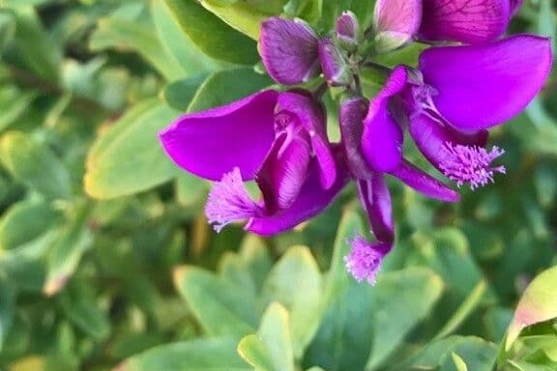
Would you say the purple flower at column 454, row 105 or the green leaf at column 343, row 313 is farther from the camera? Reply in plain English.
I think the green leaf.
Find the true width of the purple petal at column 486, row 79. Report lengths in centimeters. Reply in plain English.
Probably around 1.0 centimeters.
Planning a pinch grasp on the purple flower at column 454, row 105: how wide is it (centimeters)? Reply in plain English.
About 1.8 centimeters, judging by the image.
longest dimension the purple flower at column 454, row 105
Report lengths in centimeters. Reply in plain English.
Maybe 2.7 centimeters.
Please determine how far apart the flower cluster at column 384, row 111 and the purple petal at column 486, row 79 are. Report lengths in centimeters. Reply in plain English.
That's roughly 1.4 centimeters.
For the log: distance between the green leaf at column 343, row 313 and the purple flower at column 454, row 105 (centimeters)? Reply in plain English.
About 5.2 centimeters.
